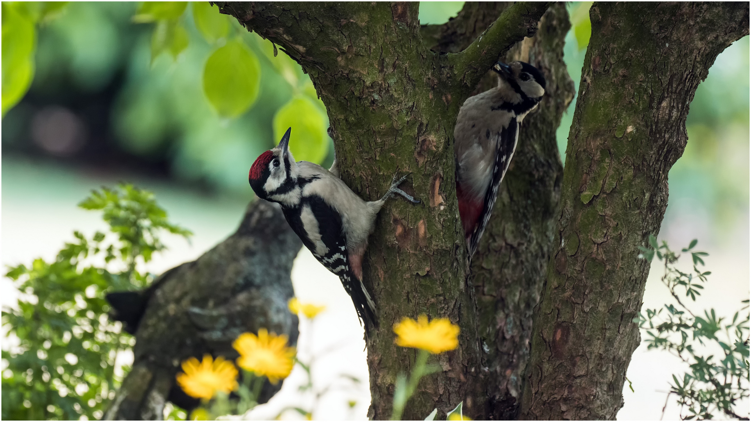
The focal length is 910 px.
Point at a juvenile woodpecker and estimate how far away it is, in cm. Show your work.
Location: (323, 216)
Endpoints: (272, 149), (377, 326)
Apparent size = √((377 − 272)² + (326 − 149)²) = 206 px
Actual size ≈ 21.0 cm
Distance from the camera = focal length × actual size ÷ apparent size = 910 × 21.0 ÷ 206 = 92.8 cm
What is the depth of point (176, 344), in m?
1.059
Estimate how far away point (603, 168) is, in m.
0.810
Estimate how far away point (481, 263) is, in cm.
97.5
